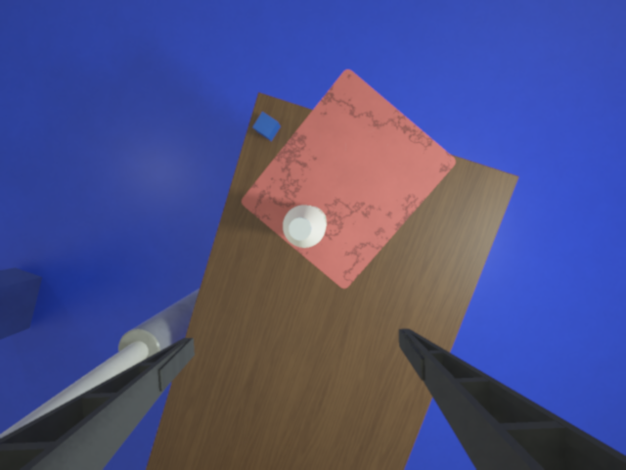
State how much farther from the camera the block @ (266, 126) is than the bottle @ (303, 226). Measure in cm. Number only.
16.2
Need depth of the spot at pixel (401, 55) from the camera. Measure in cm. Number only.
121.6
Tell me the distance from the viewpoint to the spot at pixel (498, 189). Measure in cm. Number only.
59.3
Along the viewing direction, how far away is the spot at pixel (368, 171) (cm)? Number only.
60.3
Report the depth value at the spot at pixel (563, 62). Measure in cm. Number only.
118.5
